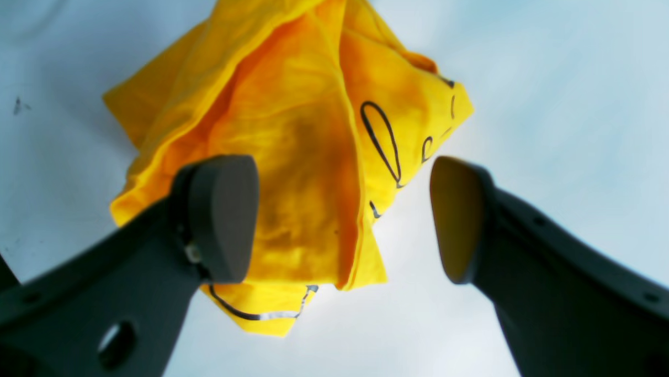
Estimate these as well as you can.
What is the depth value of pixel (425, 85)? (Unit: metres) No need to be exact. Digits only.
0.18
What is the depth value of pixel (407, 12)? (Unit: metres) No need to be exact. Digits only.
0.24
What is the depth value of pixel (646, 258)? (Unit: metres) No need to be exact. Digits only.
0.23
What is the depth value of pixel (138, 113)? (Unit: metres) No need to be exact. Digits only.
0.23
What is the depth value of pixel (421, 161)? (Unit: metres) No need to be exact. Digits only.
0.20
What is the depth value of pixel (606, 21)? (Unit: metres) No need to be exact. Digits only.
0.24
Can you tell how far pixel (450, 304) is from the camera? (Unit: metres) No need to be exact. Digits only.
0.23
